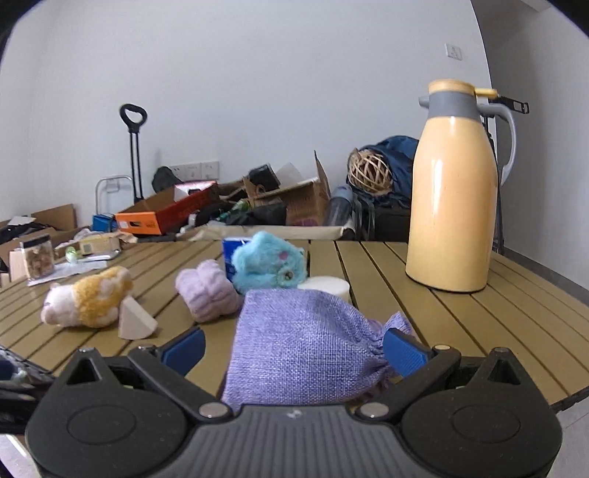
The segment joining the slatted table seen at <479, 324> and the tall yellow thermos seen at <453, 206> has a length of 6.2 in.
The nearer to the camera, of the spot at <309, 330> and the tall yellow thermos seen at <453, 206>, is the spot at <309, 330>.
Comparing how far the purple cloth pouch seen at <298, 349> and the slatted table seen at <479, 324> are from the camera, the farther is the slatted table.
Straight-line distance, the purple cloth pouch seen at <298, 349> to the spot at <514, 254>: 95.9 in.
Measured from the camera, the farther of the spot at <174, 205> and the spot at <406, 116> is the spot at <406, 116>.
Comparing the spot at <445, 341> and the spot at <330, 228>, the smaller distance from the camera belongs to the spot at <445, 341>.
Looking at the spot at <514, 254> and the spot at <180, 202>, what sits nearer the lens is the spot at <180, 202>.
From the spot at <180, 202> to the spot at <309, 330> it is 30.1 in.
